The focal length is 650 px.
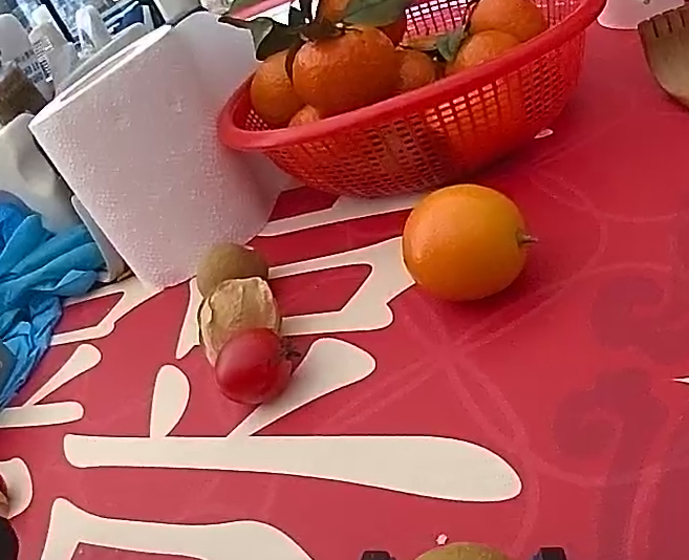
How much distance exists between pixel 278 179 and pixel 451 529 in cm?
20.8

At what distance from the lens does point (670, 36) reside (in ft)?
0.758

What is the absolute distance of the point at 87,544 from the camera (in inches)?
7.48

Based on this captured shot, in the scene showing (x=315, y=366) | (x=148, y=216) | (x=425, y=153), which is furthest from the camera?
(x=148, y=216)

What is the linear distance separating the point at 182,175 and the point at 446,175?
10.9 cm

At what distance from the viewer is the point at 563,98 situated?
235 mm

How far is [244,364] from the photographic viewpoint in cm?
19.0

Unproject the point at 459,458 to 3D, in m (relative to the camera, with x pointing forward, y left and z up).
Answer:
(0.150, -0.028, -0.043)

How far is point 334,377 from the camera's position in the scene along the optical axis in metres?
0.194

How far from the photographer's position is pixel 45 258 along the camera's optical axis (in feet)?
1.123

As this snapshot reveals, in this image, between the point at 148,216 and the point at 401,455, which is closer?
the point at 401,455

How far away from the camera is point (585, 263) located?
0.182 meters

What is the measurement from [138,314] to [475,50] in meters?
0.185

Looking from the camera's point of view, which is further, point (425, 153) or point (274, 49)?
point (274, 49)

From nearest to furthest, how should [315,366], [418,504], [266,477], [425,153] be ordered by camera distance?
[418,504] → [266,477] → [315,366] → [425,153]

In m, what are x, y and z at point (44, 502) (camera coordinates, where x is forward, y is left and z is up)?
(0.218, 0.118, -0.078)

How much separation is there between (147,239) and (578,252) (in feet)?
0.594

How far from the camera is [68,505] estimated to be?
0.688 ft

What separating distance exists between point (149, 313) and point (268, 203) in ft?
0.240

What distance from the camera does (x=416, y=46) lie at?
275mm

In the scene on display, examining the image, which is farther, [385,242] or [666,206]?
[385,242]

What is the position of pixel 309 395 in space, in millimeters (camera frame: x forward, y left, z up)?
(192, 11, -34)

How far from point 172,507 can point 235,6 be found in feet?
6.362
